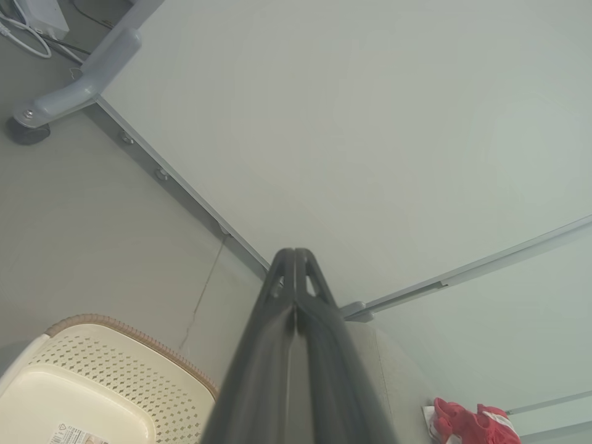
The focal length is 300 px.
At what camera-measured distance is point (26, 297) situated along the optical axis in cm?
43.6

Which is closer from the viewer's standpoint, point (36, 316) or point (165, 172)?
point (36, 316)

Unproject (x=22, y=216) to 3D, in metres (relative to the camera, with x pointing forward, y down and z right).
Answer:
(0.476, -0.009, -0.443)

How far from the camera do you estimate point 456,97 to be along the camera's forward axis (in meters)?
0.57

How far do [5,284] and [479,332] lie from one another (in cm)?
128.9

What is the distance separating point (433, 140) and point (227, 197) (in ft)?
1.66

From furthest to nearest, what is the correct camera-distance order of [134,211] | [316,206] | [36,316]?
[316,206] → [134,211] → [36,316]

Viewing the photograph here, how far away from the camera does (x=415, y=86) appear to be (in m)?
0.57

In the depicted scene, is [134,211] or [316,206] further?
[316,206]

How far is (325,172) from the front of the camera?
0.72 meters

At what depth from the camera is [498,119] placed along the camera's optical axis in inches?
23.37

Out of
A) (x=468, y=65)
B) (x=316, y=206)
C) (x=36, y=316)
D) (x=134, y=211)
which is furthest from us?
(x=316, y=206)

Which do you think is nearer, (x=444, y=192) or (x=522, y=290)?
(x=444, y=192)

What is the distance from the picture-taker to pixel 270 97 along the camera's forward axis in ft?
2.01

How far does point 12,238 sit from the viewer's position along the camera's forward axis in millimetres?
451

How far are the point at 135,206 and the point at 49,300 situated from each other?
26.8 cm

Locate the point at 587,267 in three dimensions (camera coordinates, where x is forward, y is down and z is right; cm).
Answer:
(78.0, 12.5, 78.5)

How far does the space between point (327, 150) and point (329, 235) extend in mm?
264

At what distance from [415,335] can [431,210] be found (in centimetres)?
58.6

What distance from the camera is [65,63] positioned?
0.68 meters

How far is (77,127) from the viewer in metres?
0.63

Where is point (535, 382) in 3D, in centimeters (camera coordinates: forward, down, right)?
(114.7, 62.7, 93.5)

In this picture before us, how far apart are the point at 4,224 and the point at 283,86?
0.53 meters
